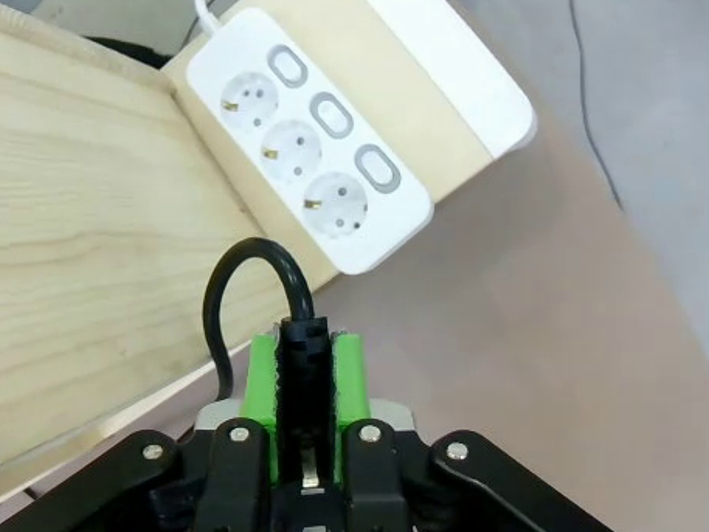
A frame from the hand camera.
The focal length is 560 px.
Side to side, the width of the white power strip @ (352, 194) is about 0.069 metres.
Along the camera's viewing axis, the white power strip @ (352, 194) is 0.321 metres out.
